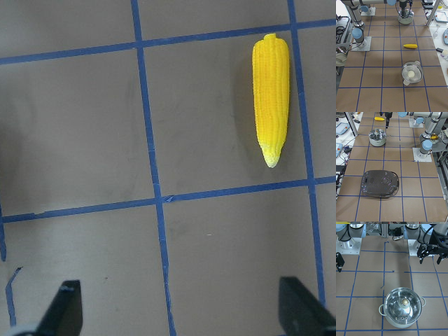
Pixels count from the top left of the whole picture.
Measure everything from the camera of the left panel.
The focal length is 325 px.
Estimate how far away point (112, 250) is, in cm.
49.8
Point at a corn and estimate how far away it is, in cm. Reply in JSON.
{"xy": [269, 101], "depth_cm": 45.1}
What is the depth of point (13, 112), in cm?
48.9
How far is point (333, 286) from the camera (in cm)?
50.4
